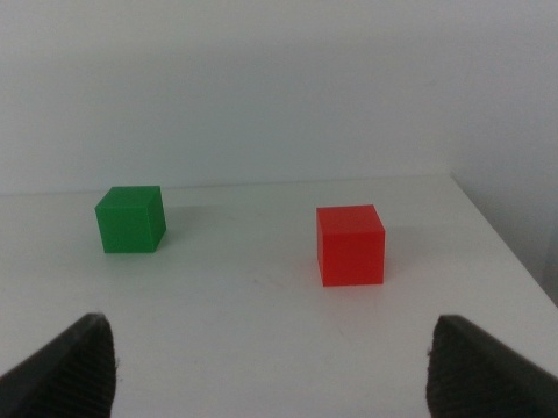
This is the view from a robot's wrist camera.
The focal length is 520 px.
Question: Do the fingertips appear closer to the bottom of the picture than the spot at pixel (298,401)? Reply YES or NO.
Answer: NO

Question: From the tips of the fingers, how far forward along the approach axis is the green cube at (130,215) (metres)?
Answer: About 0.367 metres

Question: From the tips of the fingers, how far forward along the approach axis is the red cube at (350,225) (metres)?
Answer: About 0.298 metres

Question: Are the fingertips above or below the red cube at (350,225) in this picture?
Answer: Below

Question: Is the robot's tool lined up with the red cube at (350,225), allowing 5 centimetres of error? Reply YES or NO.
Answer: NO

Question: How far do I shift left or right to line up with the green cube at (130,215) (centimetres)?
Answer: Left 11.5 centimetres

